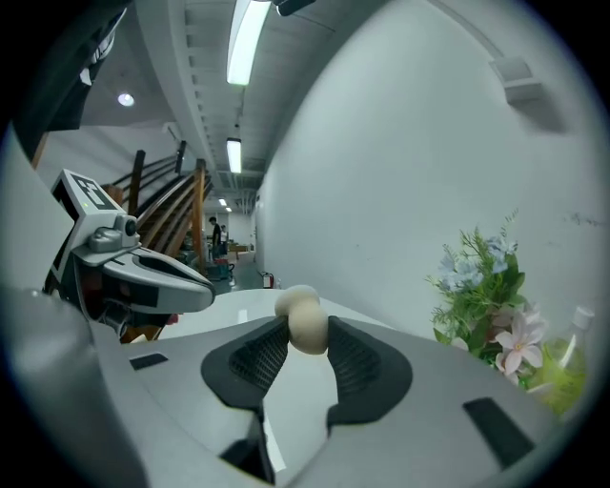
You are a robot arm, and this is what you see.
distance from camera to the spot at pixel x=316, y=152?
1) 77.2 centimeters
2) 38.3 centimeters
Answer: 1)
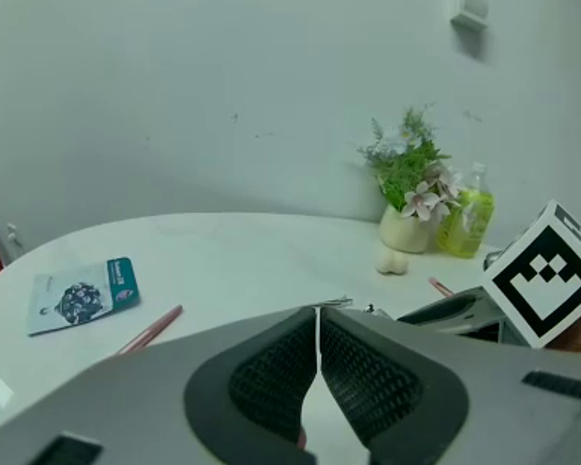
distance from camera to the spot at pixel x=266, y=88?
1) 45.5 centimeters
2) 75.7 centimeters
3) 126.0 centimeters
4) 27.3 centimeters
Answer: 1)
